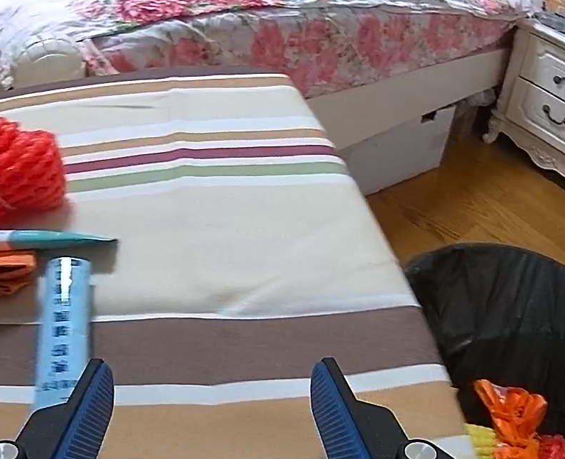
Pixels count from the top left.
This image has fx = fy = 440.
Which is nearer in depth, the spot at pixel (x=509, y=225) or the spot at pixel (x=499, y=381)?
spot at pixel (x=499, y=381)
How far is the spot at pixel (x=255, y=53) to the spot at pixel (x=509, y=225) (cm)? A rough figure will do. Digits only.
103
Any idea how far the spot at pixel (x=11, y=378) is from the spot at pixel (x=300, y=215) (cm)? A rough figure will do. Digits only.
15
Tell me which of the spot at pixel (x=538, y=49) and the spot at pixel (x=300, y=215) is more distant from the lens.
spot at pixel (x=538, y=49)
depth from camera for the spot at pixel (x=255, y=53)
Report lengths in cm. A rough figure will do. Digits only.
69
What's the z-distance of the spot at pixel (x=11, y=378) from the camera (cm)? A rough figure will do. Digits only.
14
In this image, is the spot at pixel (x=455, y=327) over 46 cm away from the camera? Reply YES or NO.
NO.
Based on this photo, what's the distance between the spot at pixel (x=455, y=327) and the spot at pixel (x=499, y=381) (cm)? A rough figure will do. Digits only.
6
